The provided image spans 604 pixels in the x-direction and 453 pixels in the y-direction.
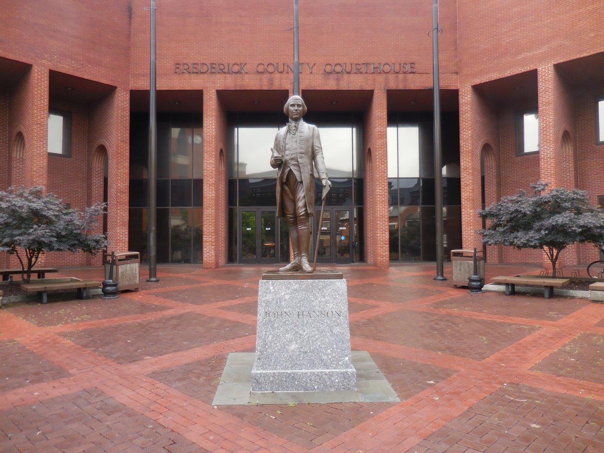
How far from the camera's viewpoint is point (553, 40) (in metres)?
16.5

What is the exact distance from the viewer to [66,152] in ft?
66.2

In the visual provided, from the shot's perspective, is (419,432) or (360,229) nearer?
(419,432)

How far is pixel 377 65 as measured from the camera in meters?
19.2

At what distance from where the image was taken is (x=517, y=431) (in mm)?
3523

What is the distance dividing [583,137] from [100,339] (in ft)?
70.4

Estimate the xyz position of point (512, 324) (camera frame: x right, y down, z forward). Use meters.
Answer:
(3.90, 1.82, 7.53)

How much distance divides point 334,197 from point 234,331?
15557mm

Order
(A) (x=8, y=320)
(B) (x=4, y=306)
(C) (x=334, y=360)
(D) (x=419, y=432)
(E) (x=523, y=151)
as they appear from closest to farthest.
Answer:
1. (D) (x=419, y=432)
2. (C) (x=334, y=360)
3. (A) (x=8, y=320)
4. (B) (x=4, y=306)
5. (E) (x=523, y=151)

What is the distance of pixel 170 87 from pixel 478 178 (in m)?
15.0

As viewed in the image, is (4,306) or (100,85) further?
(100,85)

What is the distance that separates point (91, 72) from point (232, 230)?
9.81 m

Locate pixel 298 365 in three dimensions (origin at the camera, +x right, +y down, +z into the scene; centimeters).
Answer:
(-3, 155, 453)

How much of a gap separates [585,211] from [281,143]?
10.5m

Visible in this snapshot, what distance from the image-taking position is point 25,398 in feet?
14.1

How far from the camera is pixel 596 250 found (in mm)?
18359

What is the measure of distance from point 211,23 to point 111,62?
4.91 metres

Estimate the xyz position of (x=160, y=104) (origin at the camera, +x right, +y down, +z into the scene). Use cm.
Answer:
(-735, -637, 2114)

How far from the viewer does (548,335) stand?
6.75 meters

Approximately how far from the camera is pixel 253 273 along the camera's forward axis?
16844 millimetres

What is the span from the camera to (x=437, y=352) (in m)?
5.89

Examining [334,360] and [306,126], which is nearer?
[334,360]

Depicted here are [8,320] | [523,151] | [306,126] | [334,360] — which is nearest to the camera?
[334,360]
